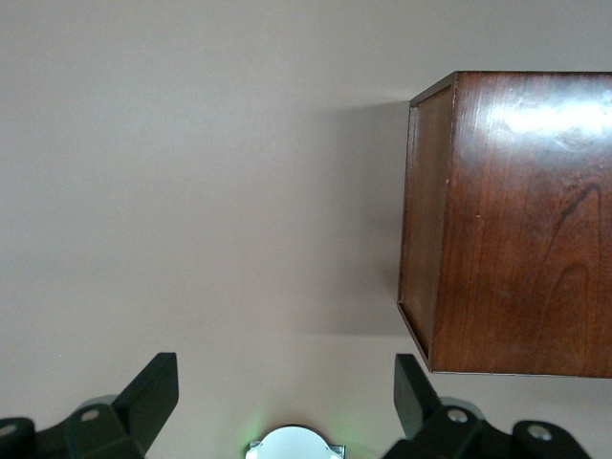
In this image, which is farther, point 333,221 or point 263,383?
point 263,383

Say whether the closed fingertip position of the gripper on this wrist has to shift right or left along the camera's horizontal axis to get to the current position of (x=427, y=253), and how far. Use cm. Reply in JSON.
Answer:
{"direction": "right", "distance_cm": 16.0}

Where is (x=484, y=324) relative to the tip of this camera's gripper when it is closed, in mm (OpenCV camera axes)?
(214, 44, 265)

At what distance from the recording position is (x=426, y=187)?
1.588ft

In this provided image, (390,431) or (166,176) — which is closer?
(166,176)

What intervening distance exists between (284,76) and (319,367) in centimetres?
50.8

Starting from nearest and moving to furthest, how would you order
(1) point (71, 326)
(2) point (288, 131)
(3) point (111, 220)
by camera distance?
(2) point (288, 131)
(3) point (111, 220)
(1) point (71, 326)

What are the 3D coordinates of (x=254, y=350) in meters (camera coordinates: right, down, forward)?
(-0.099, 0.214, 0.678)

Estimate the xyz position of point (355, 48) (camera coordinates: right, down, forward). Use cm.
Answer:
(7.2, -28.8, 57.2)

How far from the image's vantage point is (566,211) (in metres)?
0.401

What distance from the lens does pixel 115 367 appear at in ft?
2.285

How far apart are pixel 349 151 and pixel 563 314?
36.7cm

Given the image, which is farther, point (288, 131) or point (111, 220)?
point (111, 220)

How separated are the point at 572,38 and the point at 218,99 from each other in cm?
55.3

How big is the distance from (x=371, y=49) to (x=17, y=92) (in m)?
0.580

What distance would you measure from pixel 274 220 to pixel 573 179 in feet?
1.366

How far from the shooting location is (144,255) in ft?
2.136

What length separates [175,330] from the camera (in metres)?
0.677

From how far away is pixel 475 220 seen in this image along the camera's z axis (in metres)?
0.406

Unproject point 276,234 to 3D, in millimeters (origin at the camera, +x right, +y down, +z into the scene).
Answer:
(-55, 2, 634)

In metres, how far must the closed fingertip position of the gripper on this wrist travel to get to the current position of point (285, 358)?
0.541

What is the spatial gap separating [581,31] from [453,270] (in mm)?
448

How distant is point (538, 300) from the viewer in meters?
0.421

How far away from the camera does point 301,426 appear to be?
0.704 meters

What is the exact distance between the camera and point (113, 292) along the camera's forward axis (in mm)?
667

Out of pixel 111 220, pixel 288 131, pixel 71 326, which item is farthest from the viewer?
pixel 71 326

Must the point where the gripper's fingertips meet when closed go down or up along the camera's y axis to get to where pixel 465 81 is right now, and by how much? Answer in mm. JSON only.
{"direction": "up", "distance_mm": 219}
